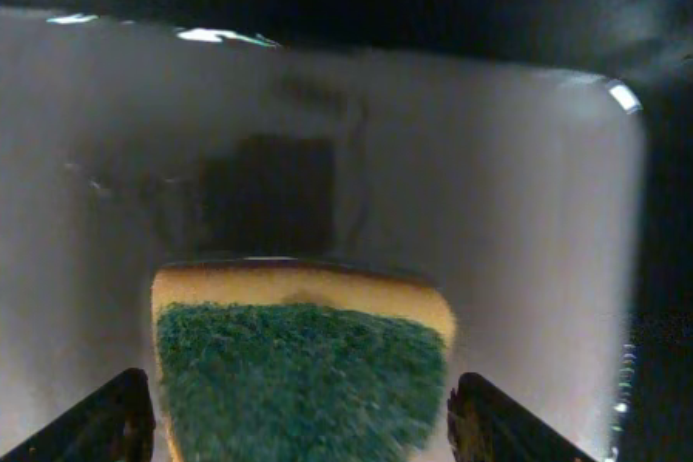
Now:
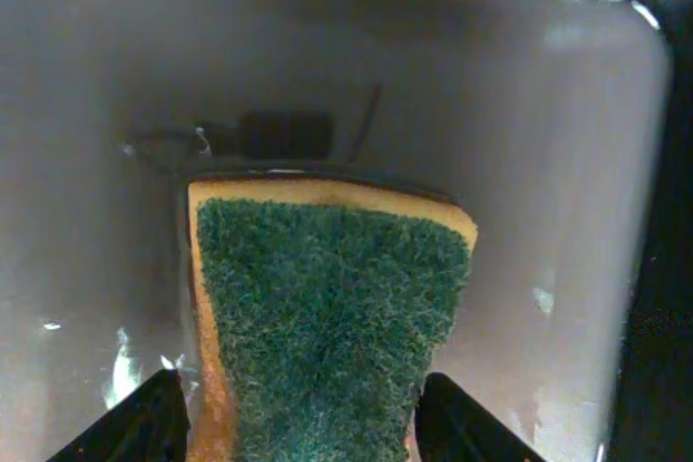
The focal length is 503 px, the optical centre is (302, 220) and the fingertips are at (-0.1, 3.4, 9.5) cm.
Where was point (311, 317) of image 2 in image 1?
[281, 423]
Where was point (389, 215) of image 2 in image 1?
[361, 315]
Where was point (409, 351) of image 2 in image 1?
out of view
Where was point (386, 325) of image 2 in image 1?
[360, 433]
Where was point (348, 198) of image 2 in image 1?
[318, 295]
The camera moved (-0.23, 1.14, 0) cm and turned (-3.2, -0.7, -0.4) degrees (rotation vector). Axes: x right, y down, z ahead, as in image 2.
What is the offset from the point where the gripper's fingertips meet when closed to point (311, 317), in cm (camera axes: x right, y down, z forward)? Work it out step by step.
Same point in image 1: (281, 423)
Lens distortion: small
With the camera's turn undone = (281, 423) rotated by (3.2, 0.7, 0.4) degrees = (286, 391)
Disparity in y = 391 − 317 = 74 px
Pixels from centre = 391 − 220 = 171 px
Depth = (focal length × move down − pixels from centre × move ahead) ÷ disparity = (503 × 1.14 − 171 × 0) ÷ 74 = (573.42 − 0) ÷ 74 = 573.42 ÷ 74 = 7.7 cm
Right of the camera = (x − centre x) × depth ÷ focal length = (311 − 302) × 7.7 ÷ 503 = 0.1 cm
Down from the camera = (y − centre y) × depth ÷ focal length = (317 − 220) × 7.7 ÷ 503 = 1.5 cm
Offset = (right, down, depth) − fingertips = (0.1, 1.5, 7.7) − (-0.1, 3.4, 9.5) = (0.2, -1.9, -1.8) cm
Would the fingertips close on that exact spot? no
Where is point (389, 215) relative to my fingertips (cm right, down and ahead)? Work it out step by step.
Same point in image 1: (361, 315)
Lens distortion: small
With the camera's turn undone = (361, 315) rotated by (3.2, 0.7, 0.4) degrees = (366, 287)
Disparity in y = 287 − 215 = 72 px
Pixels from centre = 287 − 220 = 67 px
Depth = (focal length × move down − pixels from centre × move ahead) ÷ disparity = (503 × 1.14 − 67 × 0) ÷ 72 = (573.42 − 0) ÷ 72 = 573.42 ÷ 72 = 8.0 cm
Right of the camera = (x − centre x) × depth ÷ focal length = (389 − 302) × 8.0 ÷ 503 = 1.4 cm
Down from the camera = (y − centre y) × depth ÷ focal length = (215 − 220) × 8.0 ÷ 503 = -0.1 cm
Offset = (right, down, depth) − fingertips = (1.4, -0.1, 8.0) − (-0.1, 3.4, 9.5) = (1.5, -3.5, -1.5) cm
Would the fingertips close on that exact spot? no
